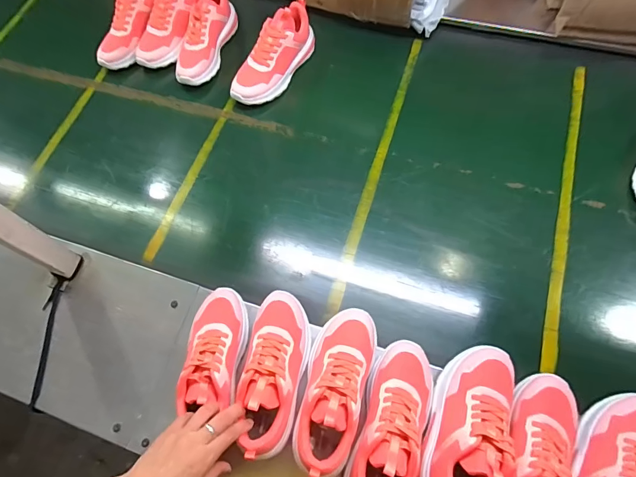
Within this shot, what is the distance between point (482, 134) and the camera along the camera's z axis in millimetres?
843

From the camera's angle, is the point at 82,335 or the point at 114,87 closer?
the point at 82,335

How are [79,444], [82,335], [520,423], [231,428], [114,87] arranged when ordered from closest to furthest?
[231,428] → [520,423] → [82,335] → [114,87] → [79,444]

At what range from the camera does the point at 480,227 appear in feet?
2.471

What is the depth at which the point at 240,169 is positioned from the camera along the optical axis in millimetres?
801

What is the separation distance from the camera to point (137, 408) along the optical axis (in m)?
0.589

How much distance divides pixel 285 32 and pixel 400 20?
26.2 cm

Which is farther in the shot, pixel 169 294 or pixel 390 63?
pixel 390 63

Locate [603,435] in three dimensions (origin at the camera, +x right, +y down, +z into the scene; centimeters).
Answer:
(37.8, 26.3, 55.5)

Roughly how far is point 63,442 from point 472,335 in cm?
125.7

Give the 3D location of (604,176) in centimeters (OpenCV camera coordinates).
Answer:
(55.4, -12.1, 81.5)

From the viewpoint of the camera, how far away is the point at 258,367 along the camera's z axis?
0.523m

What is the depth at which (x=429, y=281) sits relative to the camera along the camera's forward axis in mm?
712

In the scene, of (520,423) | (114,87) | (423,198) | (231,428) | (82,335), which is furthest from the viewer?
(114,87)

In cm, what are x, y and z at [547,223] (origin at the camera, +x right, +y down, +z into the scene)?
(42.1, -2.8, 76.1)

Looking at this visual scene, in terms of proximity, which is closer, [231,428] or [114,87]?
[231,428]

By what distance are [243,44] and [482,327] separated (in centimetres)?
93.1

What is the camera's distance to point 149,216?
0.771 meters

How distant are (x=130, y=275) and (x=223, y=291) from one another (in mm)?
193

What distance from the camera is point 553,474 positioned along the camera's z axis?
483mm

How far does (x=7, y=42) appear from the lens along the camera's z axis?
3.128 feet

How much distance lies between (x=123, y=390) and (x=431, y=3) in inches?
38.70

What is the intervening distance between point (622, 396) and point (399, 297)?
13.08 inches
